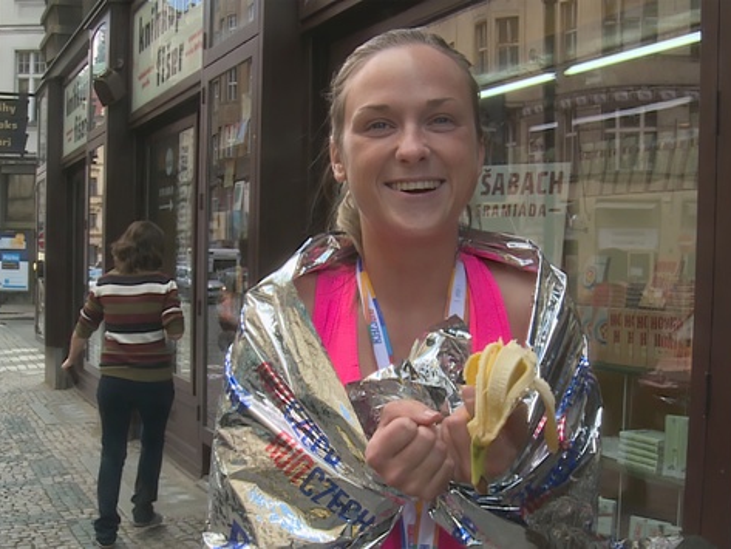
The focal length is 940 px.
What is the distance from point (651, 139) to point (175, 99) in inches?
199

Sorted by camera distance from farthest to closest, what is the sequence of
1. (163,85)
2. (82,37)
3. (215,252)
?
1. (82,37)
2. (163,85)
3. (215,252)

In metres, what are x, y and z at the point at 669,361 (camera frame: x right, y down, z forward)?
(1.10, 0.31, 3.39)

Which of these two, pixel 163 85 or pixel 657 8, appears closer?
pixel 657 8

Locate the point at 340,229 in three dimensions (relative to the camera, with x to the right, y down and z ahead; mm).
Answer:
(-44, -81, 1687)

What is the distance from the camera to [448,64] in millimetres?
1513

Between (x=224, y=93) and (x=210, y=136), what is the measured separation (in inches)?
15.6

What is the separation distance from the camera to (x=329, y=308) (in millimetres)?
1581

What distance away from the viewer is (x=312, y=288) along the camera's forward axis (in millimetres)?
1603

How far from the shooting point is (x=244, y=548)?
1449 millimetres

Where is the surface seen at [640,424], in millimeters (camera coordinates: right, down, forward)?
(1049, 572, 3565)

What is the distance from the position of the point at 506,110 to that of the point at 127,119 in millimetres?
5831

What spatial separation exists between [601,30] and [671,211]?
0.89m

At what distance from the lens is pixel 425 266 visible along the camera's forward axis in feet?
5.10

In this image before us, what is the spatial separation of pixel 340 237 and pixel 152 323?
413 cm

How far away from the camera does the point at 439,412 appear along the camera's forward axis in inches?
51.4

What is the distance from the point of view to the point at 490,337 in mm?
1528

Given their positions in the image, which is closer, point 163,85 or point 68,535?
point 68,535

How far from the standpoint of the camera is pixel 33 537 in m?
5.55

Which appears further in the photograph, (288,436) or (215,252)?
(215,252)

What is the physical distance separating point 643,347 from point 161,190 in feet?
20.4

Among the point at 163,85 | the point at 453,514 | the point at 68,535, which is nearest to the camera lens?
the point at 453,514

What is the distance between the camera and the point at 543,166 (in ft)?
13.5
